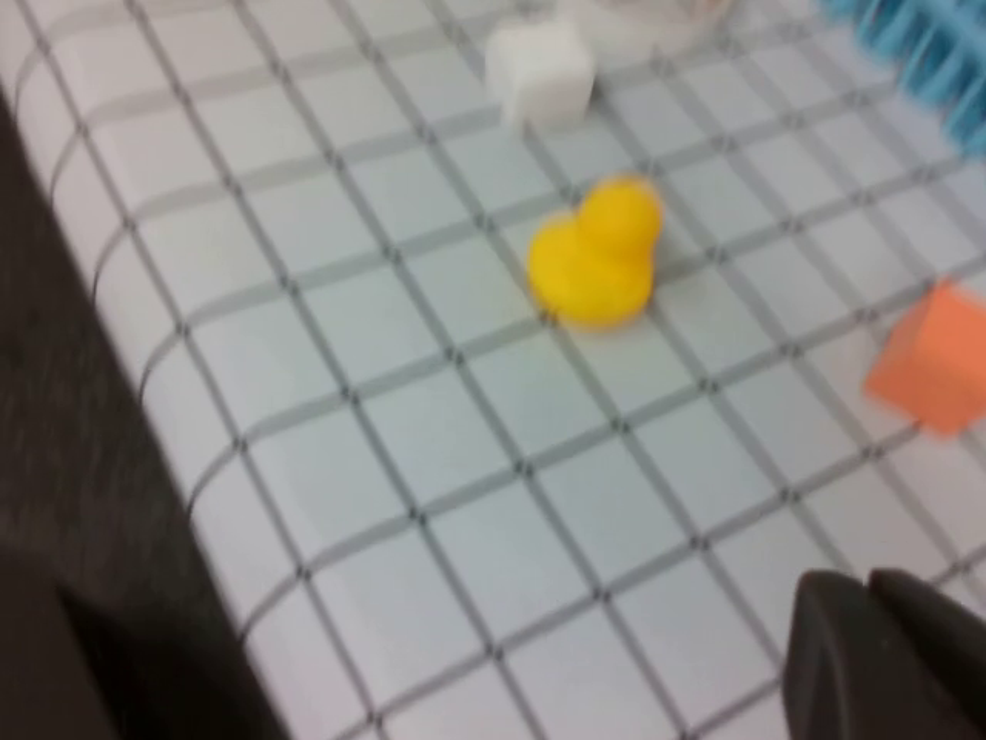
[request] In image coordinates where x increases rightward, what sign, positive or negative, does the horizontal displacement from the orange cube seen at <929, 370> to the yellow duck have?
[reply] negative
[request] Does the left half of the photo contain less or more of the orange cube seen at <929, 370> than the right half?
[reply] less
